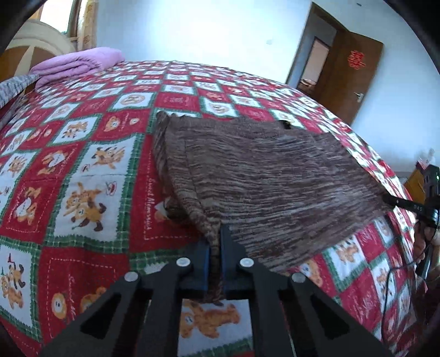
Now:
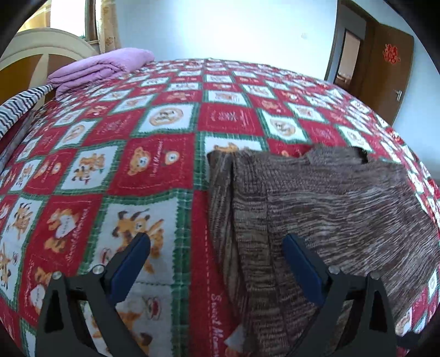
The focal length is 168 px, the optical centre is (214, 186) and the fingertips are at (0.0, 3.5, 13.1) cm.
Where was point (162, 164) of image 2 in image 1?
[127, 124]
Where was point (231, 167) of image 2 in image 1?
[168, 118]
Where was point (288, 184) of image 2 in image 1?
[203, 125]
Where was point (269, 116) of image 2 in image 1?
[210, 101]
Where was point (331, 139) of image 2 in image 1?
[260, 117]
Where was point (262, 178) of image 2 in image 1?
[186, 122]
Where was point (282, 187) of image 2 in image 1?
[198, 126]
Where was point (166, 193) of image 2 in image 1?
[129, 136]
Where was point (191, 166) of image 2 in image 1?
[146, 124]
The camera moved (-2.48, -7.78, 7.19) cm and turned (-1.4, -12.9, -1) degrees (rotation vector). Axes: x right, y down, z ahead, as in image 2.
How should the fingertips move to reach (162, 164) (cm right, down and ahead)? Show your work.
Same point in image 1: (127, 124)
Lens distortion: too large to triangulate
Estimated depth ~ 16.0 cm
Right of the camera ~ -5.2 cm
Down from the camera ~ -2.2 cm
From the fingertips = (right, down, depth) - fingertips = (-5.2, -2.2, 16.0) - (0.0, 3.5, 13.1) = (-5.2, -5.7, 2.9) cm
If I closed now, would that point be between the fingertips? no
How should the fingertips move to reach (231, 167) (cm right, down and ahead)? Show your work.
Same point in image 1: (168, 118)
Lens distortion: too large to triangulate
Estimated depth ~ 13.9 cm
Right of the camera = (x - centre x) * depth / focal length = (231 - 214) * 13.9 / 168 = 1.4 cm
Down from the camera = (y - centre y) * depth / focal length = (167 - 186) * 13.9 / 168 = -1.6 cm
From the fingertips = (right, down, depth) - fingertips = (1.4, -1.6, 13.9) - (0.0, 3.5, 13.1) = (1.4, -5.1, 0.8) cm
If I closed now, would that point be between the fingertips? no
